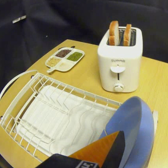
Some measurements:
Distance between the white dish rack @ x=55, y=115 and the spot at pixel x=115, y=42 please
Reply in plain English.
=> Around 0.306m, point to point.
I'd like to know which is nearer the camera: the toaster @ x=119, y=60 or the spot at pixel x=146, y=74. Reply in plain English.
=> That's the toaster @ x=119, y=60.
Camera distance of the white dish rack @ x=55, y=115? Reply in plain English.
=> Depth: 0.393m.
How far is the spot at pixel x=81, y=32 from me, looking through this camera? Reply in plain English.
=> 0.673m.
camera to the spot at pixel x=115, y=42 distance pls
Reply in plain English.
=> Its depth is about 0.347m.
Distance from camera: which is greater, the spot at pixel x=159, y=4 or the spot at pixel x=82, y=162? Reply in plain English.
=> My answer is the spot at pixel x=159, y=4.
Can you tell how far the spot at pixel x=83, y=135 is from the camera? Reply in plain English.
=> Looks like 0.334m.
